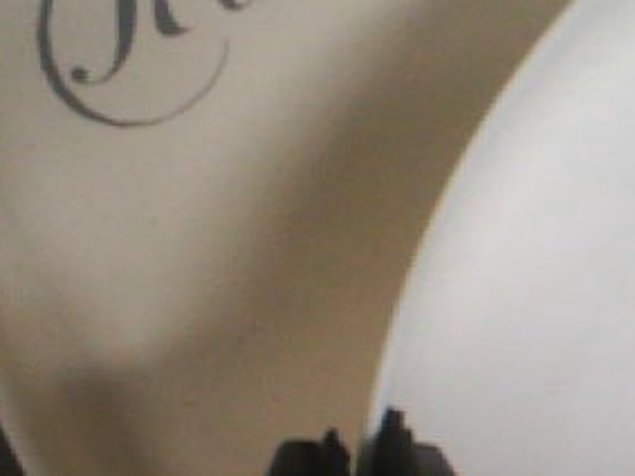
Next, the distance between point (488, 108) and point (295, 16). Answer in cm. 3.5
Next, the distance between point (342, 124) and point (299, 400). Answer in cm. 4.5
Next, the distance between point (243, 28) and point (270, 351). Answer in cm. 5.2
Report the depth value at point (299, 400). Answer in cm. 16.7
Depth to point (342, 124), please. Answer in cm. 17.7
Give the depth of point (270, 351) relative to the camera. Answer in cm. 16.8
How much distance separates the camera from point (137, 3) in cm? 17.4
